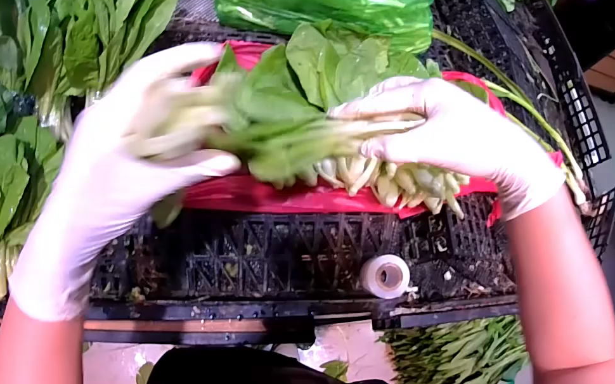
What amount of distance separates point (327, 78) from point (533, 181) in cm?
35.4

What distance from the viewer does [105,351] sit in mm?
1066

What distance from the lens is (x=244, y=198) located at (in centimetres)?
48.9

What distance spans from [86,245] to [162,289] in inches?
13.06

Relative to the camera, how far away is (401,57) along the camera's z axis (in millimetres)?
582

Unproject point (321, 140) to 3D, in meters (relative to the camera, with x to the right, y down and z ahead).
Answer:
(0.011, -0.040, 0.302)

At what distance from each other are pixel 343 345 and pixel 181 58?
4.025 feet

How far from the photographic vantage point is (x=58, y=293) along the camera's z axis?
19.5cm

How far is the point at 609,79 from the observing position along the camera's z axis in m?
1.937

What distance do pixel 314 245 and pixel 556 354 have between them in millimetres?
358

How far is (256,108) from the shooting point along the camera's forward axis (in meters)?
0.359

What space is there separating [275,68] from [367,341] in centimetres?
102.7

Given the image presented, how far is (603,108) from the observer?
2.132m

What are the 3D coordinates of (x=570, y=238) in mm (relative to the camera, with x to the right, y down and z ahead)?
(188, 27, 232)

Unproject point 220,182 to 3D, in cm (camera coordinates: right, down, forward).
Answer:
(-10.8, -1.3, 48.3)

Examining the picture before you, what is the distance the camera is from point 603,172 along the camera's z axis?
1.776 m

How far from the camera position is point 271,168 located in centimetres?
31.7

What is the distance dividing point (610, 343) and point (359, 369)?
3.753 ft
